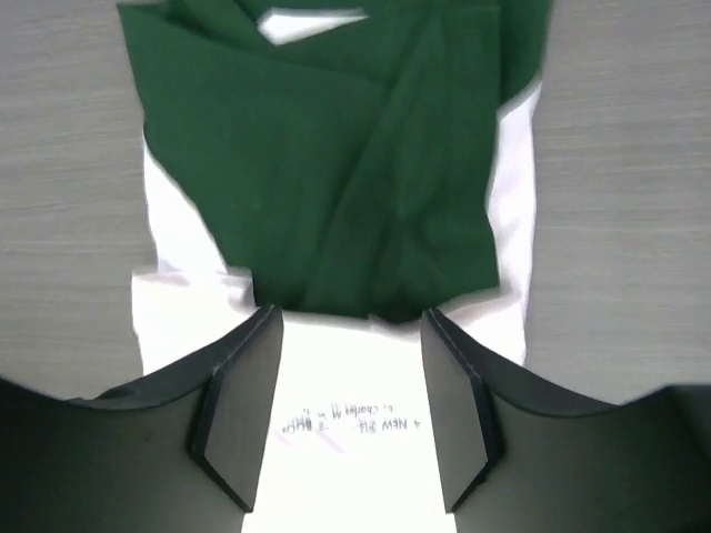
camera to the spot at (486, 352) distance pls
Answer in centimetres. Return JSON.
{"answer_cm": 10}
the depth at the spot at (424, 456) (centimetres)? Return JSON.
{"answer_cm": 27}
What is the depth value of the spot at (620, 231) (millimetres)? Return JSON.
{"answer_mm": 235}
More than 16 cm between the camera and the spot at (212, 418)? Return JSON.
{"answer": false}
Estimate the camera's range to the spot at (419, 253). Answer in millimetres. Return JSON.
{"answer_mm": 242}
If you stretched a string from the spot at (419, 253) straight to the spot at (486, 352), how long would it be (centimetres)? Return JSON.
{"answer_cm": 14}
